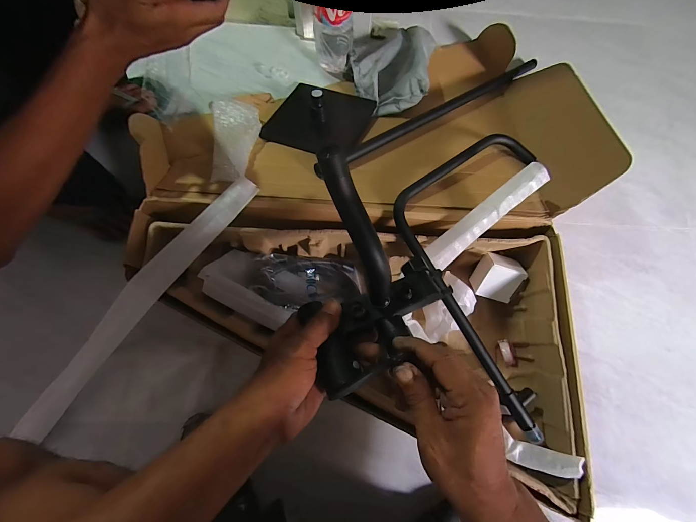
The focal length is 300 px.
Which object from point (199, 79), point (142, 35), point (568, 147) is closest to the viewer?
point (142, 35)

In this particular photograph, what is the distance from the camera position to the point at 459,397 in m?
0.24

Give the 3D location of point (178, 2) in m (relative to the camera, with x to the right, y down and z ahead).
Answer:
(-0.168, -0.257, 0.303)

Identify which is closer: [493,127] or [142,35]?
[142,35]

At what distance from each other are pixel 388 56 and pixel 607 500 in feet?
3.35

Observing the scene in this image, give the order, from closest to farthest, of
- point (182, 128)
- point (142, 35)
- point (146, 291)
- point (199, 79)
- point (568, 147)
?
point (142, 35), point (146, 291), point (568, 147), point (182, 128), point (199, 79)

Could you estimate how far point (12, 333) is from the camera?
25.18 inches

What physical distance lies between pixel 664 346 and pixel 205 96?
1.18m

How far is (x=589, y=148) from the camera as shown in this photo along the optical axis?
1.845ft

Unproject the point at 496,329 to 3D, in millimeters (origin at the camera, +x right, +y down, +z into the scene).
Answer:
(305, 140, 625)

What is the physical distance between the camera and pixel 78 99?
0.31 m

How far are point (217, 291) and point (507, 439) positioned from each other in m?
0.52

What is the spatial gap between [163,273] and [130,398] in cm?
26.5

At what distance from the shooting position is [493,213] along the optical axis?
20.13 inches

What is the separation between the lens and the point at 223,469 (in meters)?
0.24

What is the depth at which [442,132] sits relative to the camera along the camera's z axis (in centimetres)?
68.1

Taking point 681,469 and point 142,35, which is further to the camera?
point 681,469

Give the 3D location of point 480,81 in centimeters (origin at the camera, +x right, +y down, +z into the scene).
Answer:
(33.4, -45.5, 77.1)

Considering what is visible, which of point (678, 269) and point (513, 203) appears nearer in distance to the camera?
point (513, 203)

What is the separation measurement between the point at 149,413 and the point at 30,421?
17.7 centimetres

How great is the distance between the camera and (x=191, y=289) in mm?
512

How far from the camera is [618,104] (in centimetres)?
77.4

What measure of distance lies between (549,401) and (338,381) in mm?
417
